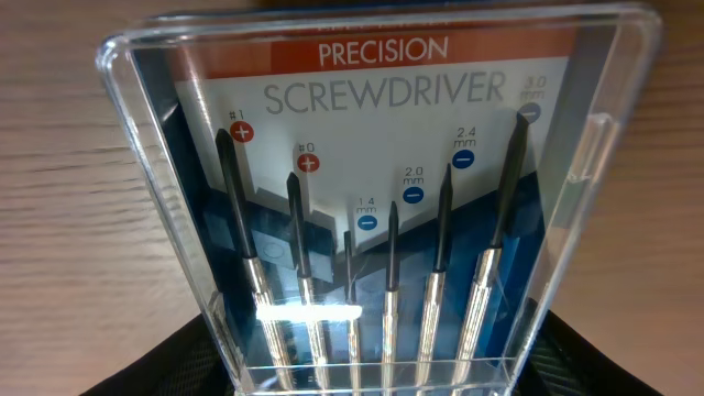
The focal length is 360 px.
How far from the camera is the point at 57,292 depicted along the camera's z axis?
12.1 cm

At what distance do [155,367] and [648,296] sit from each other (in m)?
0.160

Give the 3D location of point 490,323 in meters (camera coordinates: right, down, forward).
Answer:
(0.028, 0.026, 0.071)

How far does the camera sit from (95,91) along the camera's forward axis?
88 mm

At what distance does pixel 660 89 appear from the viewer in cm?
9.1

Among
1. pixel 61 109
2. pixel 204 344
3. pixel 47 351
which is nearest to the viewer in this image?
pixel 204 344

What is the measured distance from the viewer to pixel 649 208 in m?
0.110

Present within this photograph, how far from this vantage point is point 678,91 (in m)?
0.092

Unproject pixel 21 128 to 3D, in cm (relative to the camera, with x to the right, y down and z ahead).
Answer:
(-8.5, -1.8, 9.2)

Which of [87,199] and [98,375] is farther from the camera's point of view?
[98,375]

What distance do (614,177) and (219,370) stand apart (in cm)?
11.5

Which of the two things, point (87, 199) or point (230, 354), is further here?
point (87, 199)

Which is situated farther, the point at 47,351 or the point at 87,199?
the point at 47,351

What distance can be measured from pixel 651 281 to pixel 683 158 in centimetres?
5.0

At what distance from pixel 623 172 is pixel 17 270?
0.192 metres

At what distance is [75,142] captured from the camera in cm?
9.4

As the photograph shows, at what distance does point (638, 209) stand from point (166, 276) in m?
0.154

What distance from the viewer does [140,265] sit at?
116 millimetres

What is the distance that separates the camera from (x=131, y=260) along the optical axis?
0.115m

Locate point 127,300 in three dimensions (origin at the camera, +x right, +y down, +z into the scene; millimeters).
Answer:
(-78, 37, 124)

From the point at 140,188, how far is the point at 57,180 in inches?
0.88

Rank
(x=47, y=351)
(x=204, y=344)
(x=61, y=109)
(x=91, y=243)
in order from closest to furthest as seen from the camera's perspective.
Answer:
(x=204, y=344)
(x=61, y=109)
(x=91, y=243)
(x=47, y=351)

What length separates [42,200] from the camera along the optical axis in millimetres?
103
